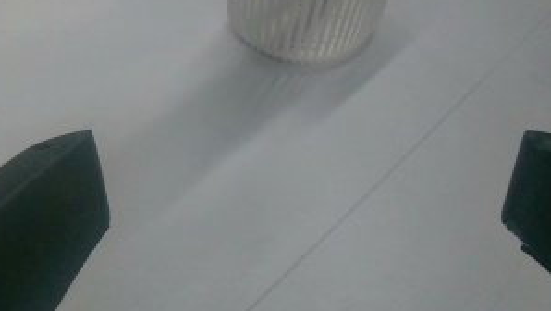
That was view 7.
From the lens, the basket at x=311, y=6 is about 24.7 cm away.
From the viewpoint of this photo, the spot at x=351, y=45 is 29.2 cm away.
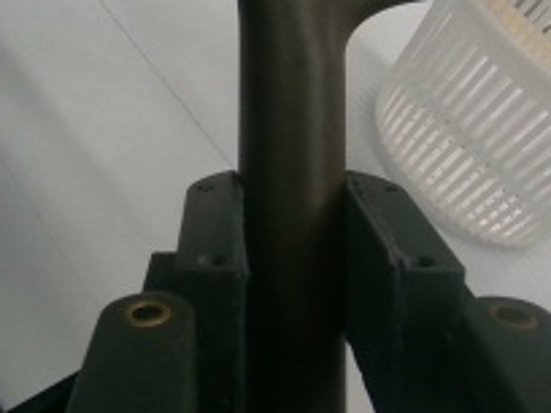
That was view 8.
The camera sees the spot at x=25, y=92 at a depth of 25.3 cm.
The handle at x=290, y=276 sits 8.8 cm from the camera.
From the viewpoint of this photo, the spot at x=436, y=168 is 29.7 cm away.
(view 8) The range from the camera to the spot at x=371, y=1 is 8.8 cm.
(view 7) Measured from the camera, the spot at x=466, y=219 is 24.3 cm away.
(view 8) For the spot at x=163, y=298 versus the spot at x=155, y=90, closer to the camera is the spot at x=163, y=298.
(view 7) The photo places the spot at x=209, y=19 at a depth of 31.1 cm.
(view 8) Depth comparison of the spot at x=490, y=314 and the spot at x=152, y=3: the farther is the spot at x=152, y=3.
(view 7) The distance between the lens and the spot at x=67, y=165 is 7.3 cm.
